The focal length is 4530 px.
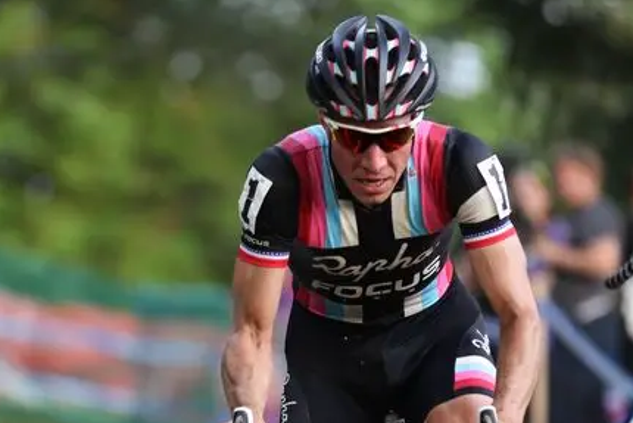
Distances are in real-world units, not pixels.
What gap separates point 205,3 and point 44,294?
8096mm

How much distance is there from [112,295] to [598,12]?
3002 centimetres

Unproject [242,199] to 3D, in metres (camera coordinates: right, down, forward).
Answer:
(-0.23, -0.04, 14.19)

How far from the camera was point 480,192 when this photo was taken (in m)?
13.7

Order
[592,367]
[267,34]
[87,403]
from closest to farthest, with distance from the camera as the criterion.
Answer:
[592,367] → [87,403] → [267,34]

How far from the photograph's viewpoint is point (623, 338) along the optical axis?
2797 centimetres

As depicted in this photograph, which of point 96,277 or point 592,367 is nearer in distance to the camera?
point 592,367

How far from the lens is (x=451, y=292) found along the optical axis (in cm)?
1479

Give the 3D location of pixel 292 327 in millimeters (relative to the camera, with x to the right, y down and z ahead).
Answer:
(-81, 386, 15028)

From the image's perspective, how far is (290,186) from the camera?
14.0 m

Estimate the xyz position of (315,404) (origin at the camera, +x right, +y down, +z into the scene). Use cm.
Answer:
(0, 61, 1443)

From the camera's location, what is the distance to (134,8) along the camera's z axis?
5740cm

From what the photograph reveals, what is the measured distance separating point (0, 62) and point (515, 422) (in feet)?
218

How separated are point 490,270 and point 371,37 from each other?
855mm

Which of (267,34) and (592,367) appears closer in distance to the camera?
(592,367)

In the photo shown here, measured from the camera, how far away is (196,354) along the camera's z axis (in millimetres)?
55272

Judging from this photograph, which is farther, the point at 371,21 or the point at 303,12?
the point at 303,12

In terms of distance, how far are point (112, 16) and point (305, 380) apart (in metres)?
51.3

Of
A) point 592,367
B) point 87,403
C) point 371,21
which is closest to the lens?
point 371,21

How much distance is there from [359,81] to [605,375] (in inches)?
568

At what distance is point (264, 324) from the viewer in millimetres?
13948

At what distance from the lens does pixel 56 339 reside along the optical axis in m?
59.4

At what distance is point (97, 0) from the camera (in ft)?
194
